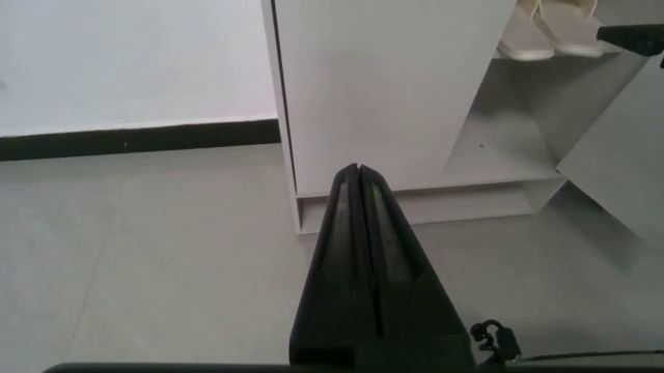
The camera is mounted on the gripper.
Q1. What distance is the point at [293, 170] from the camera at?
A1. Approx. 49.3 centimeters

Q2. From the point at [537, 55], how far is the point at [257, 153]?
A2. Approx. 54.3 centimeters

Q3. How much is the distance from the point at [128, 214] to the point at [115, 167]?
A3. Approx. 13.2 centimeters

Q4. How far is the point at [128, 214] from me, looking through this camera?
A4. Approx. 65.9 centimeters

